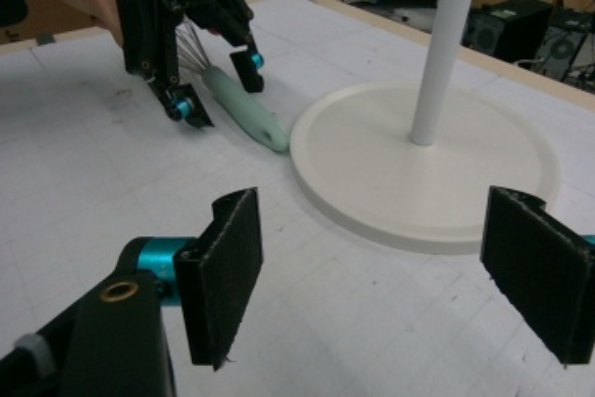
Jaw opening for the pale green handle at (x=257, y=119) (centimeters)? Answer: Roughly 2.3 cm.
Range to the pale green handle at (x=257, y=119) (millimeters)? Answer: About 293 mm.
